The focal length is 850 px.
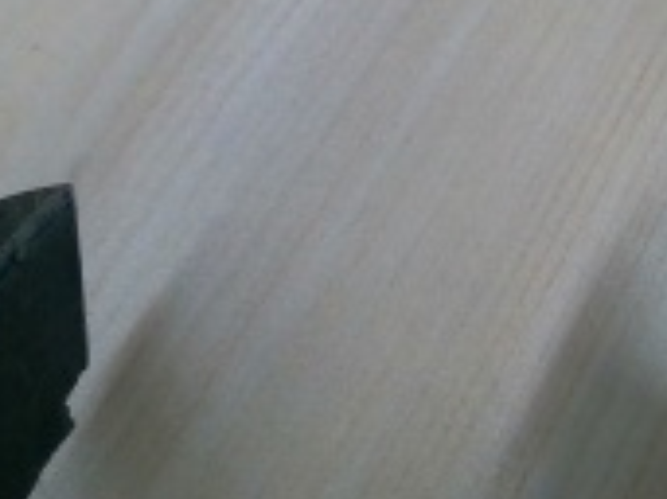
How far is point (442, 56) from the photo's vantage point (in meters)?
0.128

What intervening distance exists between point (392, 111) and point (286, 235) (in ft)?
0.082

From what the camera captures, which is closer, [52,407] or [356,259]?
[52,407]

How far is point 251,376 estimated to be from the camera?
11.3 cm

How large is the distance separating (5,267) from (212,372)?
0.132 ft

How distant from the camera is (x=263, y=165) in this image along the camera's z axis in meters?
0.122

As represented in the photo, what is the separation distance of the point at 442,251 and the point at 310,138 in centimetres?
2.6

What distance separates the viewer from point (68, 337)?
0.307ft

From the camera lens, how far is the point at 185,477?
10.9cm

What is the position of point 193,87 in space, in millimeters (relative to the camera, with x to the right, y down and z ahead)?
(-21, -25, 127)

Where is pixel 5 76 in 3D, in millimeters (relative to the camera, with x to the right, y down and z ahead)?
(-50, -26, 127)

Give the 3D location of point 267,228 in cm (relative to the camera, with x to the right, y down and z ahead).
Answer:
(-0.9, -0.3, 11.9)

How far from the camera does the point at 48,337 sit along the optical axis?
0.086 meters

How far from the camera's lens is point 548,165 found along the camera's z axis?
0.122 meters

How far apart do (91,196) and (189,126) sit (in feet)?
0.057

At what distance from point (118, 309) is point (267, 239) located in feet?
0.073

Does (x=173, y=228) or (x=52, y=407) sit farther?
(x=173, y=228)

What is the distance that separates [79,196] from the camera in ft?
0.396

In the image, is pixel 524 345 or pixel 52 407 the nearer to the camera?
pixel 52 407

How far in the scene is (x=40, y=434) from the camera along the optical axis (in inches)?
3.34

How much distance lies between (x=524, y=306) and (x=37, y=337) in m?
0.064
